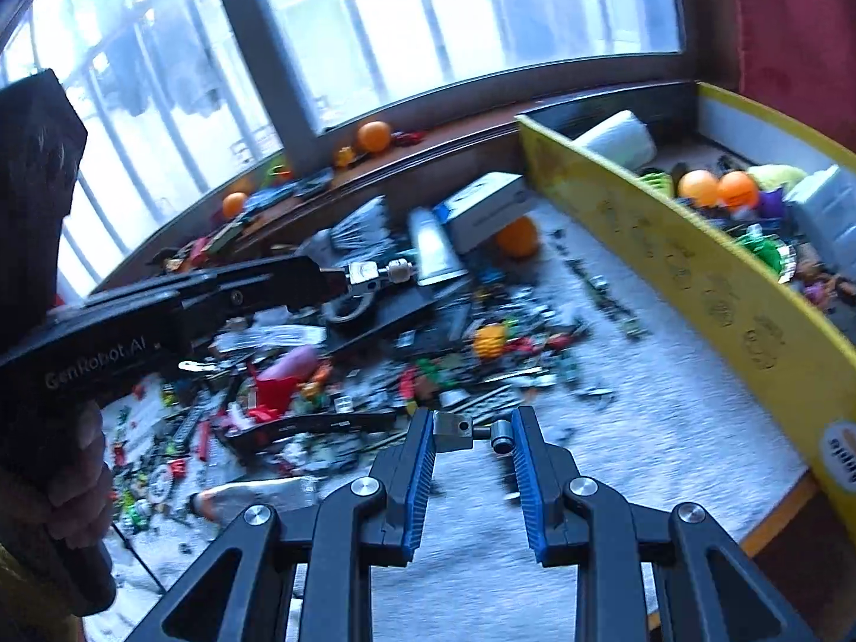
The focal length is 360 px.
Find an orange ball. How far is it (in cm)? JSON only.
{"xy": [516, 237], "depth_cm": 31.0}
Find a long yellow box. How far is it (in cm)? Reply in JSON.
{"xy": [718, 293], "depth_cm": 18.6}
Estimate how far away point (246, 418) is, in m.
0.25
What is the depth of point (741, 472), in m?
0.16
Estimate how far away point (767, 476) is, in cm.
15.0
